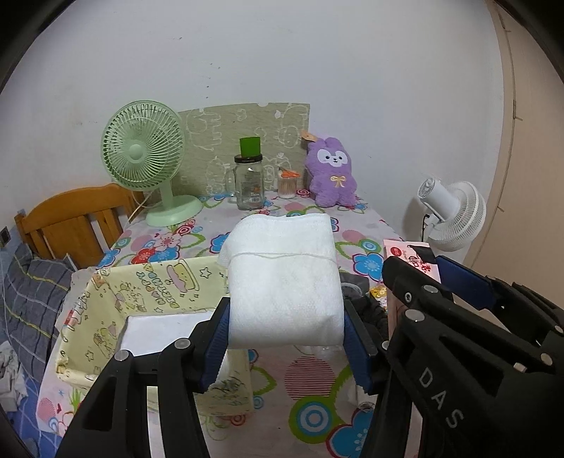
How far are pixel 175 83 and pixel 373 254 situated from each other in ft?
2.277

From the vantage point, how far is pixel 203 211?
561 mm

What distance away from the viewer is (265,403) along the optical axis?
18.5cm

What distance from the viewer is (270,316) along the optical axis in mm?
102

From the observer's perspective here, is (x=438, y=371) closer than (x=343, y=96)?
Yes

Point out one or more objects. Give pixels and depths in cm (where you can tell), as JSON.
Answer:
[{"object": "pale yellow fabric basket", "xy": [105, 307], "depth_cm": 20.3}, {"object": "folded white towel", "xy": [283, 278], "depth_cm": 11.3}, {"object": "purple plush rabbit", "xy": [331, 173], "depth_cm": 55.2}, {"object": "glass jar", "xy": [249, 183]}, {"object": "green desk fan", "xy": [144, 159], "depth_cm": 36.0}, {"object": "pack", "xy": [405, 257]}]

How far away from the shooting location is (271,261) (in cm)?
12.0

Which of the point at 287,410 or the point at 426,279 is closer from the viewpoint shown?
the point at 426,279

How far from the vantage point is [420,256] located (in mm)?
129

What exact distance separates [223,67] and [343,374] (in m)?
0.736

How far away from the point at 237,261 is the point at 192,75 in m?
0.638

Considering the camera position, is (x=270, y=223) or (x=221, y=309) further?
(x=270, y=223)

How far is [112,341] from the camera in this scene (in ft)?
0.644

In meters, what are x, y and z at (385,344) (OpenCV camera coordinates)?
(0.039, 0.038, 0.071)

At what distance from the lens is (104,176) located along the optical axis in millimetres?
530

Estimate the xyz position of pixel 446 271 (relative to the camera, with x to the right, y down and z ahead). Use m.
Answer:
(0.108, 0.017, 0.115)

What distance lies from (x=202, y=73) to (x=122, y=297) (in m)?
0.602

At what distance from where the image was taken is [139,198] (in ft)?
1.946
